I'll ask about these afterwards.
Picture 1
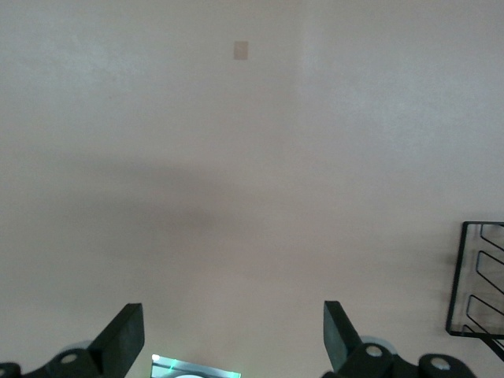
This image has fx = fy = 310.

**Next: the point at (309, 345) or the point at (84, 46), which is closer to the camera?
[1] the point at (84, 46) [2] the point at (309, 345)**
1

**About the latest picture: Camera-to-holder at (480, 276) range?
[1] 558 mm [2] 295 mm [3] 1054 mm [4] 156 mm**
1

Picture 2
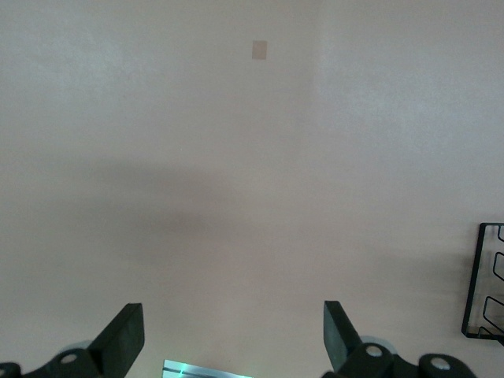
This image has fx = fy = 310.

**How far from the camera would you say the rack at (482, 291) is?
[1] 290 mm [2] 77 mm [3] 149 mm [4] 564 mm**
4

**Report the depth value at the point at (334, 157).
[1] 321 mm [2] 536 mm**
2

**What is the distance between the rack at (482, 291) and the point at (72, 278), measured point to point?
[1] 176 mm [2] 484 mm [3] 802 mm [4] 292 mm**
3

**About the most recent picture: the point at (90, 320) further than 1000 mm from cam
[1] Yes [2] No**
2

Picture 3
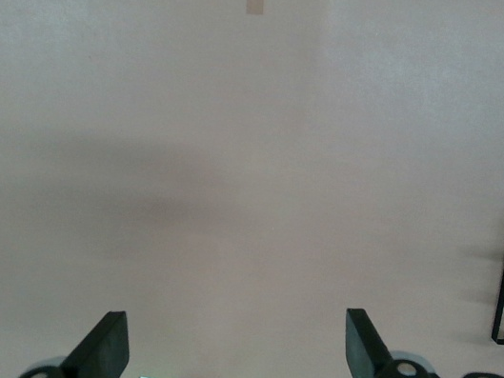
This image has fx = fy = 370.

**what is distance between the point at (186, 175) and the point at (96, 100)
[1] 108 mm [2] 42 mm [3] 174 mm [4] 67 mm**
3

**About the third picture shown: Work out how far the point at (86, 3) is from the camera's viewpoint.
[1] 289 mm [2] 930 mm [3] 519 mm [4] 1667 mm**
3

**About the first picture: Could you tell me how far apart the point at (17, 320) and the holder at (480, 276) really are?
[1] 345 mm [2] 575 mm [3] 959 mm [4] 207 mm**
3

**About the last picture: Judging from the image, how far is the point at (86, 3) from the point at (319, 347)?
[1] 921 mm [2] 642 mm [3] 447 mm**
2

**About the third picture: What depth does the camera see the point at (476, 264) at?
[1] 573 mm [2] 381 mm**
1

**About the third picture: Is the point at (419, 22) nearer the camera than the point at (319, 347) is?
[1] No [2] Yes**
2

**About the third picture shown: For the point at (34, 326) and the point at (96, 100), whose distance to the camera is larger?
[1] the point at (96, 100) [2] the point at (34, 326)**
2

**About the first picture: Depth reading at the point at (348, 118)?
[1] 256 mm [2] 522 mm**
2

